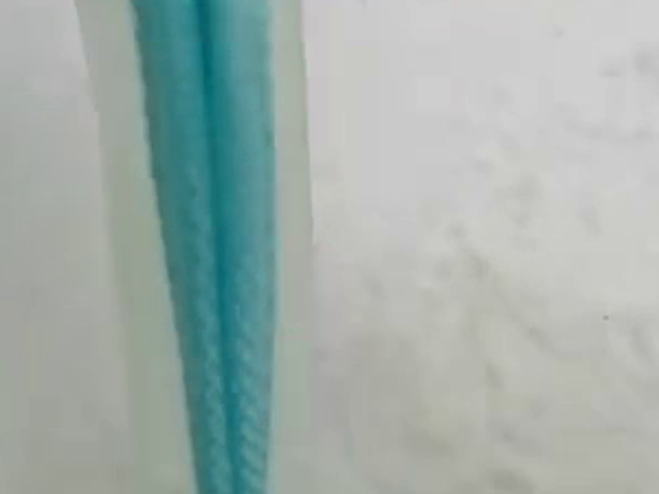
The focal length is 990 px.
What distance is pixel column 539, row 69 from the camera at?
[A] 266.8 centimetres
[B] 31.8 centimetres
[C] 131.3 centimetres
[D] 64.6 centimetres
[B] 31.8 centimetres
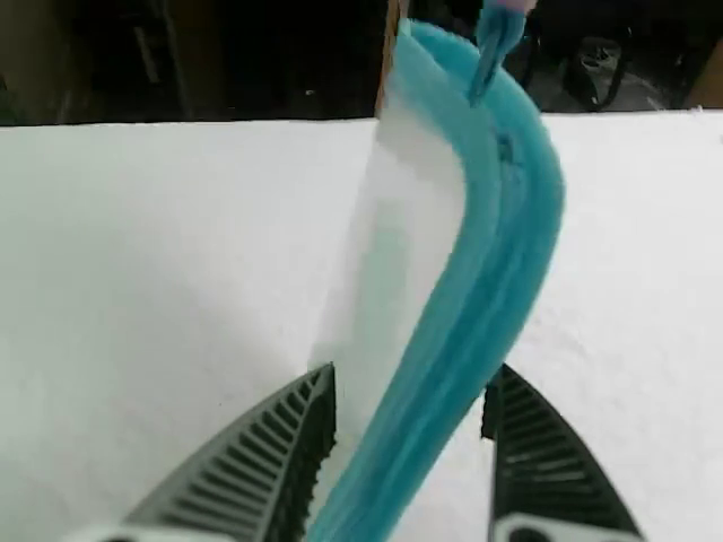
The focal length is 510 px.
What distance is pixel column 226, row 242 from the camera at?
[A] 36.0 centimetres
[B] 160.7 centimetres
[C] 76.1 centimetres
[A] 36.0 centimetres
